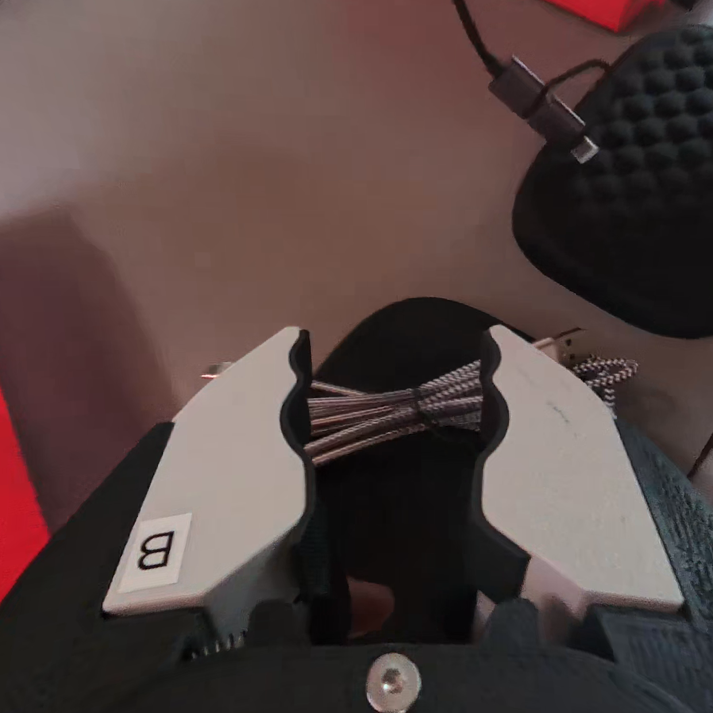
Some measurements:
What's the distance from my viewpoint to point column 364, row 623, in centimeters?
Roughly 16.0 centimeters
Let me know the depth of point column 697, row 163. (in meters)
Roughly 0.210 meters
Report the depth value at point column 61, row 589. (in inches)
Roughly 2.6 inches
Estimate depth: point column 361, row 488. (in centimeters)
Roughly 17.8 centimeters
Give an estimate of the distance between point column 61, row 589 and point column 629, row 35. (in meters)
Roughly 0.371 meters
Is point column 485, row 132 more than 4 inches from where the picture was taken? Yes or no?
Yes
